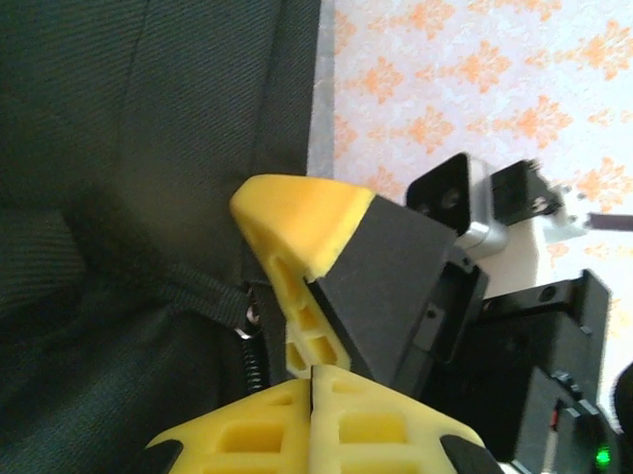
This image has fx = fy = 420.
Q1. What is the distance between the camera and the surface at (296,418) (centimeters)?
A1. Looks like 7.0 cm.

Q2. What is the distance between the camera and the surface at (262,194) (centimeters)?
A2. Looks like 12.5 cm.

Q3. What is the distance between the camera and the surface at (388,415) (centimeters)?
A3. Looks like 7.1 cm.

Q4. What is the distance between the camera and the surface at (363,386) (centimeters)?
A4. Looks like 8.2 cm.

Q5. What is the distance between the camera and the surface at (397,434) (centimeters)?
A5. Looks like 7.0 cm.

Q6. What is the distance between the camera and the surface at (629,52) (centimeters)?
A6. Looks like 43.8 cm.

